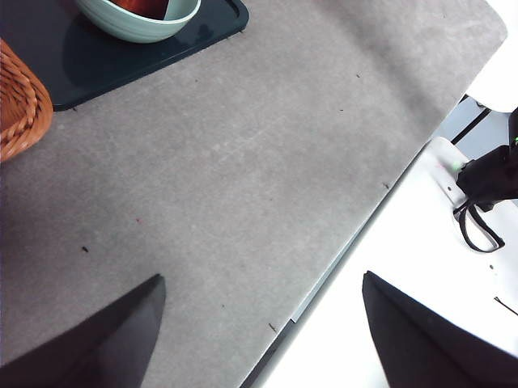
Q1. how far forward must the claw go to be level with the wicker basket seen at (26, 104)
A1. 13.5 cm

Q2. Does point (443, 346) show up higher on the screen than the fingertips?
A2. No

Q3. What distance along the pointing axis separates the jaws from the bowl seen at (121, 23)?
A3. 23.1 cm

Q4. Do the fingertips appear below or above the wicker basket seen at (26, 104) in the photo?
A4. Below

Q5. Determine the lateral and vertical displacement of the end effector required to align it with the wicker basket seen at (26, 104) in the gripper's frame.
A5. 15.3 cm left; 4.2 cm up

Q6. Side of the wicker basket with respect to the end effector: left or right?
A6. Left

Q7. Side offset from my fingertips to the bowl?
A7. 12.0 cm left

